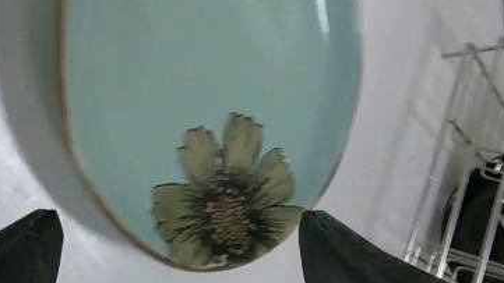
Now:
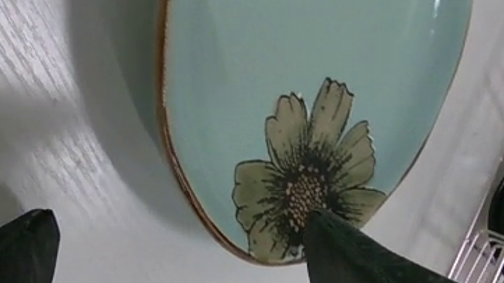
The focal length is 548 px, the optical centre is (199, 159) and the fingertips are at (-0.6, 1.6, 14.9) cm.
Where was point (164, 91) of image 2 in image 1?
[67, 122]
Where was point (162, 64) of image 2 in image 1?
[62, 99]
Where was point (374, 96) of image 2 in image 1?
[284, 126]
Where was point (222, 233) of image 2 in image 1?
[147, 244]
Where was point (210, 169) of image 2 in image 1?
[126, 190]
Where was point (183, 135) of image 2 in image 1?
[95, 163]
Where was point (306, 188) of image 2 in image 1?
[228, 207]
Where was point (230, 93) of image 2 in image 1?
[139, 129]
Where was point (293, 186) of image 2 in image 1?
[214, 205]
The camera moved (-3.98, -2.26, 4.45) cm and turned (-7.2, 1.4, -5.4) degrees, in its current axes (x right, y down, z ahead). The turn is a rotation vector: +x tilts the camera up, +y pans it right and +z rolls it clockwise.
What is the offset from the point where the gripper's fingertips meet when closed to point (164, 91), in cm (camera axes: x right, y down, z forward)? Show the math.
In image 1: (67, 122)
Lens distortion: small
Without the rotation = (67, 122) rotated by (7.2, -1.4, 5.4) degrees = (58, 38)
Disparity in x = 58 − 164 = -106 px
Pixels from centre = 58 − 199 = -141 px
Depth = (focal length × move right − pixels from centre × move ahead) / disparity = (548 × (-3.98) − (-141) × 4.45) / (-106) = (-2181.04 − (-627.45)) / (-106) = -1553.59 / (-106) = 14.7 cm
Right of the camera = (x − centre x) × depth / focal length = (164 − 199) × 14.7 / 548 = -0.9 cm
Down from the camera = (y − centre y) × depth / focal length = (91 − 159) × 14.7 / 548 = -1.8 cm
From the fingertips = (right, down, depth) − fingertips = (-0.9, -1.8, 14.7) − (-0.6, 1.6, 14.9) = (-0.3, -3.4, -0.2) cm
If I closed now, would that point be between the fingertips? no
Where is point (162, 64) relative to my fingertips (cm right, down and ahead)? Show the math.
In image 1: (62, 99)
Lens distortion: small
Without the rotation = (62, 99) rotated by (7.2, -1.4, 5.4) degrees = (54, 14)
Disparity in x = 54 − 162 = -108 px
Pixels from centre = 54 − 199 = -145 px
Depth = (focal length × move right − pixels from centre × move ahead) / disparity = (548 × (-3.98) − (-145) × 4.45) / (-108) = (-2181.04 − (-645.25)) / (-108) = -1535.79 / (-108) = 14.2 cm
Right of the camera = (x − centre x) × depth / focal length = (162 − 199) × 14.2 / 548 = -1.0 cm
Down from the camera = (y − centre y) × depth / focal length = (64 − 159) × 14.2 / 548 = -2.5 cm
From the fingertips = (right, down, depth) − fingertips = (-1.0, -2.5, 14.2) − (-0.6, 1.6, 14.9) = (-0.4, -4.1, -0.7) cm
If I closed now, would that point be between the fingertips? no
